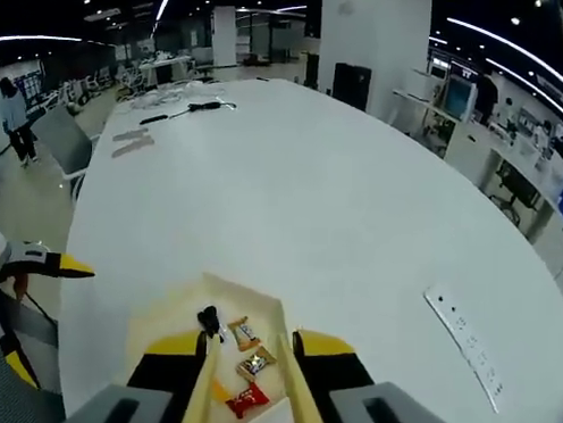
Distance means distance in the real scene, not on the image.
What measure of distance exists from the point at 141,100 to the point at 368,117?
1183 millimetres

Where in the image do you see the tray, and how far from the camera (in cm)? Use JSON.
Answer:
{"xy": [170, 310], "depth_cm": 27.7}

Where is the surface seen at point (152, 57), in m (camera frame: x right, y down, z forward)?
(-3.082, -4.015, 4.492)

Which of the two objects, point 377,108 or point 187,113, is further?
point 377,108

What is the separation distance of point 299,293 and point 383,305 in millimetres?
134

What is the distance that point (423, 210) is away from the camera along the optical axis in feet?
1.678

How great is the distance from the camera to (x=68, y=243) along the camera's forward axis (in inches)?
13.27

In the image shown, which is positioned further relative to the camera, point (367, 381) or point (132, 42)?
point (132, 42)

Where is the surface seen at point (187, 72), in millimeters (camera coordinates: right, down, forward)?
(-1999, -3210, 4459)

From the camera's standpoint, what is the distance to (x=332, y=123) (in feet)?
2.877

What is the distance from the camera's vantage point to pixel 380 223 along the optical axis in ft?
1.508

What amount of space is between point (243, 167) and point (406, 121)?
2833mm

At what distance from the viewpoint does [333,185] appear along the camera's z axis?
54.3 cm

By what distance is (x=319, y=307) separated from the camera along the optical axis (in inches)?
12.38

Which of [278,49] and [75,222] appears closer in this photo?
[75,222]

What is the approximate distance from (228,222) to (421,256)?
0.376 meters

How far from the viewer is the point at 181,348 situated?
7.6cm

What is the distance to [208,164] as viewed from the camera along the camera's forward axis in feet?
1.881
